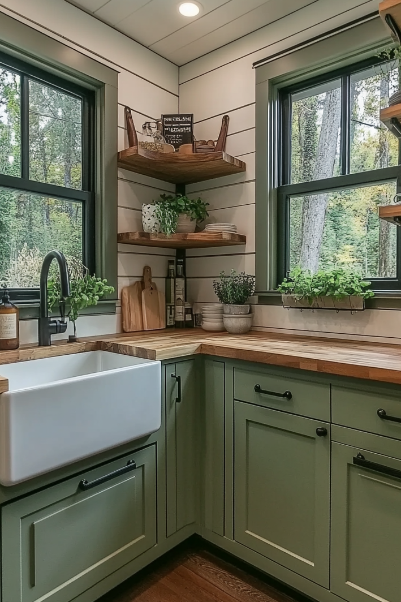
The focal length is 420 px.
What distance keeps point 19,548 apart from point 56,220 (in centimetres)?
151

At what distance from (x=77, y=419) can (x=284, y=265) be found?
1.45 meters

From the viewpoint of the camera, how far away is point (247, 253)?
2.49m

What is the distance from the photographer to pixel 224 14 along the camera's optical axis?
228 cm

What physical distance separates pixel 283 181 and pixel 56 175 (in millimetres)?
1243

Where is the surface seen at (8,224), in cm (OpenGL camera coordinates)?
(-91, 36, -203)

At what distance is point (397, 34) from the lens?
1677 mm

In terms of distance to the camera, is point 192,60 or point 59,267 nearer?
point 59,267

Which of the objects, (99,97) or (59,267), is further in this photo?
(99,97)

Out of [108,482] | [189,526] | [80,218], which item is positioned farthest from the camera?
[80,218]

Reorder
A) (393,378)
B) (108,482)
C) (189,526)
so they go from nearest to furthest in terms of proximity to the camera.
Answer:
(393,378)
(108,482)
(189,526)

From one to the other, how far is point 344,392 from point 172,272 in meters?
1.50

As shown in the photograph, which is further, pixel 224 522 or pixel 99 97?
pixel 99 97

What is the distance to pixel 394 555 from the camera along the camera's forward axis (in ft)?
4.41

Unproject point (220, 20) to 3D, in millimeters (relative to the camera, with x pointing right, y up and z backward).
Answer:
(109, 1539, -2329)

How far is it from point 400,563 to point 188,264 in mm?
1962

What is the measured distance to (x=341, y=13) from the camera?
6.81 feet

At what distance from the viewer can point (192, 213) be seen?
251cm

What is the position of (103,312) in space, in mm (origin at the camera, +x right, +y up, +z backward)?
(-533, -64, -2331)

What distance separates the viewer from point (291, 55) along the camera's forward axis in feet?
7.42

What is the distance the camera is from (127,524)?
1.66 meters

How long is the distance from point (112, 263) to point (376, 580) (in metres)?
1.85

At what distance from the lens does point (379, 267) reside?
2.05 m
